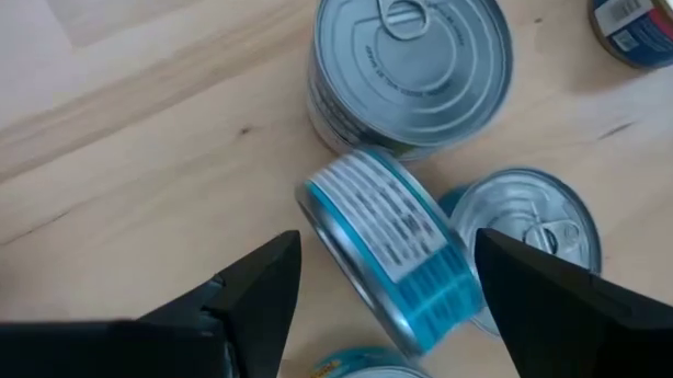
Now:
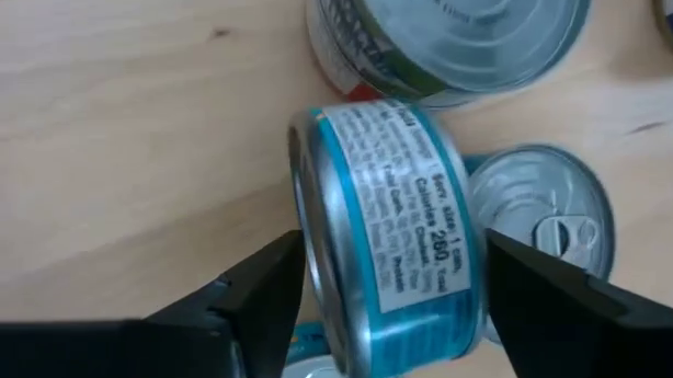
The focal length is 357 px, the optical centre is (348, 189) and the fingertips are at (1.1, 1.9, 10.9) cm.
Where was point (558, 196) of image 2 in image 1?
[538, 207]
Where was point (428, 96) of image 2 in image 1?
[404, 153]
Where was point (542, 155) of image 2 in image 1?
[515, 176]
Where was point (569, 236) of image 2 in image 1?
[556, 238]
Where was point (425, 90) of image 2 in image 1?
[402, 150]
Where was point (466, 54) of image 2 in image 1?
[426, 119]
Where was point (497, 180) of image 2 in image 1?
[480, 203]
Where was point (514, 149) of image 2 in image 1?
[489, 176]
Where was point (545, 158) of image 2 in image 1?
[519, 178]
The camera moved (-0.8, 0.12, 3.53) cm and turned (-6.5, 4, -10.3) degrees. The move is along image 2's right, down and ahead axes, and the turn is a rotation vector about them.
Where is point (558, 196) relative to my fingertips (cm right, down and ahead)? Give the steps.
Same point in image 1: (538, 207)
Lens distortion: small
Corrected for the turn = (538, 207) rotated by (6.5, -4, 10.3) degrees = (504, 197)
Parallax in x = 504 - 558 = -54 px
Pixels from centre = 504 - 348 = 156 px
Depth = (focal length * move right - pixels from centre * move ahead) / parallax = (357 * (-0.8) - 156 * 3.53) / (-54) = (-285.6 - 550.68) / (-54) = -836.28 / (-54) = 15.5 cm
Right of the camera = (x - centre x) * depth / focal length = (558 - 348) * 15.5 / 357 = 9.1 cm
Down from the camera = (y - centre y) * depth / focal length = (196 - 189) * 15.5 / 357 = 0.3 cm
Offset = (right, down, depth) - fingertips = (9.1, 0.3, 15.5) - (1.1, 1.9, 10.9) = (8.0, -1.6, 4.6) cm
Would closing now pinch that exact spot? no
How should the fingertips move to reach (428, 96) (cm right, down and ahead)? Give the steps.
Same point in image 1: (404, 153)
Lens distortion: small
Corrected for the turn = (404, 153) rotated by (6.5, -4, 10.3) degrees = (389, 121)
Parallax in x = 389 - 428 = -39 px
Pixels from centre = 389 - 348 = 41 px
Depth = (focal length * move right - pixels from centre * move ahead) / parallax = (357 * (-0.8) - 41 * 3.53) / (-39) = (-285.6 - 144.73) / (-39) = -430.33 / (-39) = 11.0 cm
Right of the camera = (x - centre x) * depth / focal length = (428 - 348) * 11.0 / 357 = 2.5 cm
Down from the camera = (y - centre y) * depth / focal length = (96 - 189) * 11.0 / 357 = -2.9 cm
Offset = (right, down, depth) - fingertips = (2.5, -2.9, 11.0) - (1.1, 1.9, 10.9) = (1.4, -4.8, 0.1) cm
Would closing now pinch that exact spot? no
